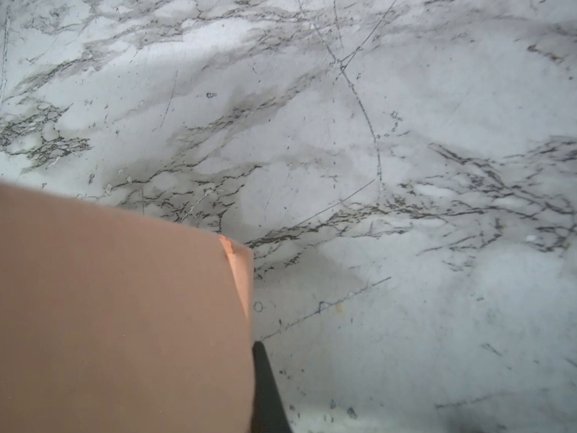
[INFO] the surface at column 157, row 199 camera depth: 183 millimetres.
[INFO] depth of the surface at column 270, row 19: 218 millimetres.
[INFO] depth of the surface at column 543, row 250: 154 millimetres.
